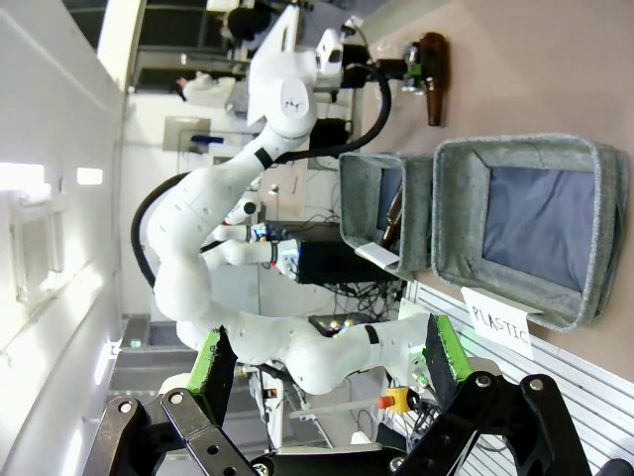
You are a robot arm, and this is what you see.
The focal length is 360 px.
What distance separates the spot at x=614, y=276 from the spot at x=601, y=380 (inches)? Roughly is fine.
Answer: 9 inches.
Range to the spot at x=79, y=280 (inches)? Roughly is fine.
Answer: 118 inches.
How much distance lies between the spot at x=21, y=197 and the spot at x=312, y=357, point to point (inches)? Roughly is fine.
Answer: 96 inches.
Between the spot at x=614, y=276 and the spot at x=601, y=380, which is at greater depth?
Answer: The spot at x=601, y=380.
Which one is more distant from the lens: the spot at x=21, y=197 or the spot at x=558, y=209?
Answer: The spot at x=21, y=197.
Is distance camera to the spot at x=549, y=355 smaller than 51 inches? Yes or no?
Answer: Yes.
Find the distance between the spot at x=79, y=280 and the spot at x=558, y=209. In inches, please. Roughly is fine.
Answer: 147 inches.
